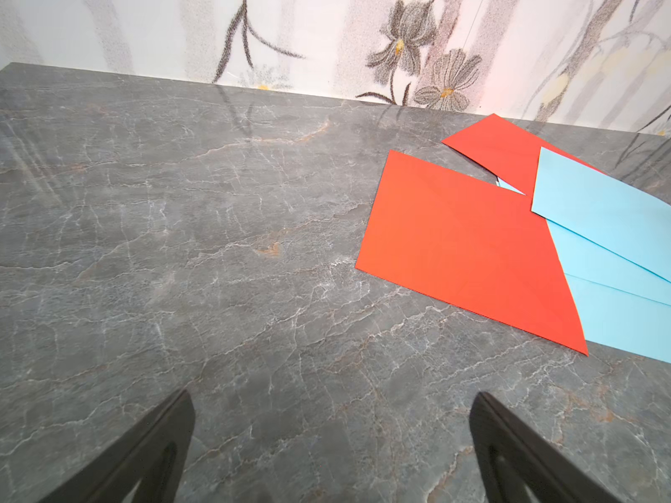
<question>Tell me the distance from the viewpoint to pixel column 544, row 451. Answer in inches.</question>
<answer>2.6in</answer>
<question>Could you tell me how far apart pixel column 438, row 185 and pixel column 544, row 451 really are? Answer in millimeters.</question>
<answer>291mm</answer>
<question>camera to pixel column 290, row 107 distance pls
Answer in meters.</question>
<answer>0.373m</answer>
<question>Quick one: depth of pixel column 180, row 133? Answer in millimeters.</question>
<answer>296mm</answer>
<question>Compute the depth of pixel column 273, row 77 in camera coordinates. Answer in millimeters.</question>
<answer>404mm</answer>
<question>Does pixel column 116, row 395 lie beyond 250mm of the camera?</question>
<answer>Nope</answer>
